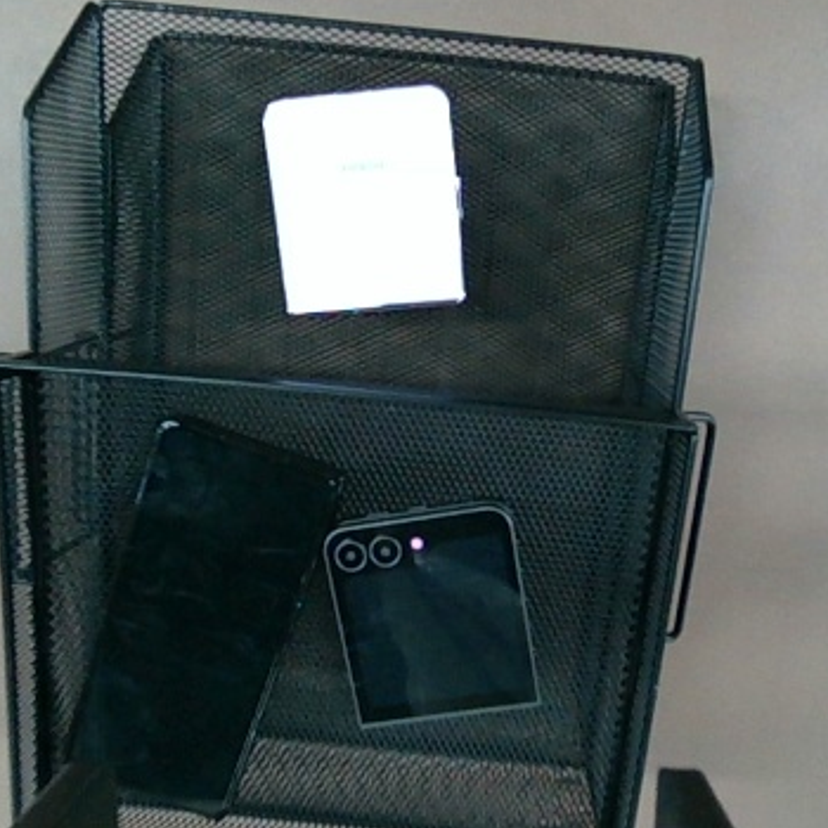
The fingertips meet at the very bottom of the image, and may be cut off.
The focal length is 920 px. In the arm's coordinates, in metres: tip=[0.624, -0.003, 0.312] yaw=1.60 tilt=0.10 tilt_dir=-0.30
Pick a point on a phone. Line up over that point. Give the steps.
Phone: at (427, 583)
Where the gripper would land: (436, 519)
Offset right in the image ~ -0.005 m
Offset up in the image ~ -0.025 m
Image right, in the arm's axes = (cos(yaw), sin(yaw)) = (cos(1.60), sin(1.60)) = (-0.029, 1.000)
Image up, in the arm's axes = (-sin(yaw), cos(yaw)) = (-1.000, -0.029)
Move = offset right * image right + offset up * image up = -0.005 * (-0.029, 1.000) + (-0.025) * (-1.000, -0.029) = (0.025, -0.004) m
New position = tip + move = (0.624, -0.003) + (0.025, -0.004) = (0.649, -0.007) m
Length of the move = sqrt(0.025**2 + (-0.004)**2) = 0.025 m
Lined up to begin with (within 0.02 m)? 0.025 >= 0.02, so no
